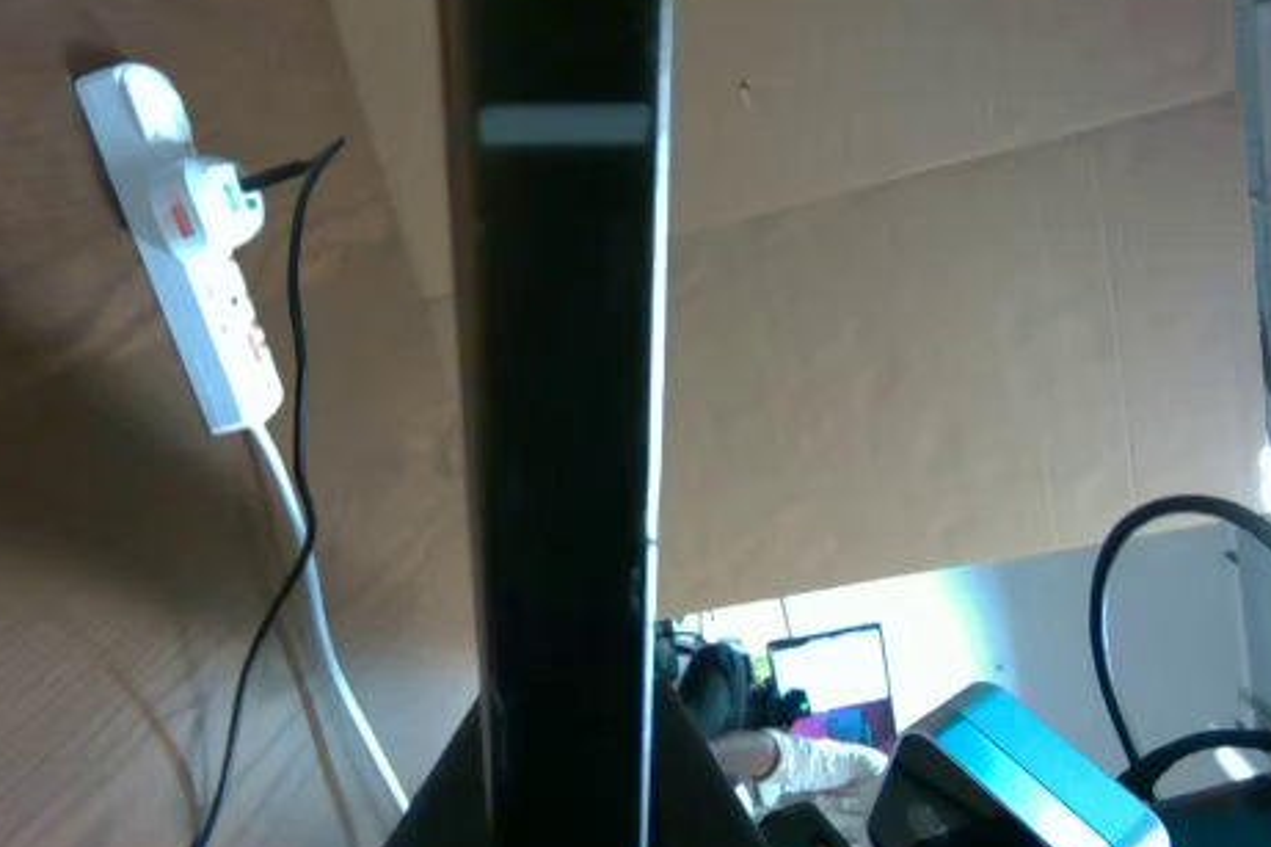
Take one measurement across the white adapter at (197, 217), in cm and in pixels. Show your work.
Actual size ≈ 20.5 cm
Edges: (136, 64), (274, 410)
Apparent size = sqrt((274 - 136)^2 + (410 - 64)^2) = 373 px
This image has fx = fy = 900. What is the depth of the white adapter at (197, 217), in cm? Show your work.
Depth = focal length * actual size / apparent size = 900 * 20.5 / 373 = 49.5 cm
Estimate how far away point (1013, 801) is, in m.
0.159
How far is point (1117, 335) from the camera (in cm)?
85.8
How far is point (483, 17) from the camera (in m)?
0.046
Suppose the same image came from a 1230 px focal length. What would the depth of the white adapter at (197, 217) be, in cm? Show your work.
Depth = focal length * actual size / apparent size = 1230 * 20.5 / 373 = 67.6 cm
